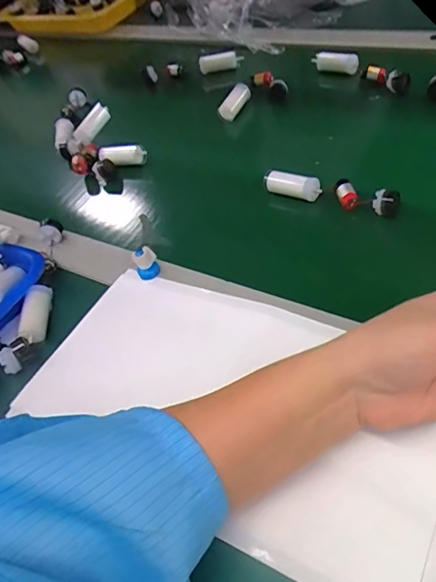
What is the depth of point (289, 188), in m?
0.446
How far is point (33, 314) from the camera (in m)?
0.392
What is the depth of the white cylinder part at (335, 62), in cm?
59.9
